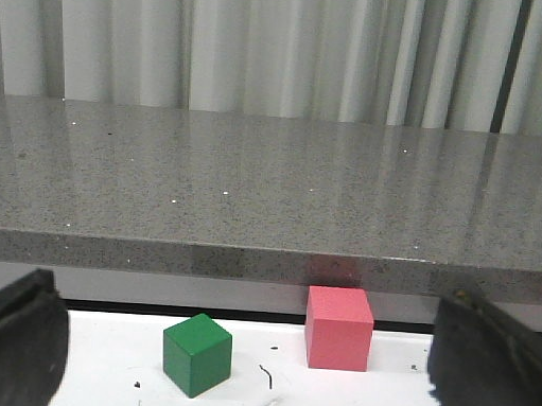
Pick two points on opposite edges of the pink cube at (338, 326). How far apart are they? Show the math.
Physical span ≈ 8.1 cm
Endpoints: (336, 369), (341, 289)
Span in pixels = √((341 - 336)² + (369 - 289)²) = 80 px
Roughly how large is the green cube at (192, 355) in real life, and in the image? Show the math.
Physical span ≈ 7.5 cm
Endpoints: (164, 370), (231, 337)
Span in pixels = √((231 - 164)² + (370 - 337)²) = 75 px
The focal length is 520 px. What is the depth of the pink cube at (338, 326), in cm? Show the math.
Depth = focal length · physical span / span in pixels = 520 · 8.1 / 80 = 52.6 cm
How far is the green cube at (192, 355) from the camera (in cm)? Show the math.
Depth = focal length · physical span / span in pixels = 520 · 7.5 / 75 = 52.0 cm
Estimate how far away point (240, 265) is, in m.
0.57
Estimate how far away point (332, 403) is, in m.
0.49
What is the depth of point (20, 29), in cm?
109.6
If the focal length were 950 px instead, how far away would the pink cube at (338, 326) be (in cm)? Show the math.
Depth = focal length · physical span / span in pixels = 950 · 8.1 / 80 = 96.2 cm
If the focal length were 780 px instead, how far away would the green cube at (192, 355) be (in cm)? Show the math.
Depth = focal length · physical span / span in pixels = 780 · 7.5 / 75 = 78.0 cm
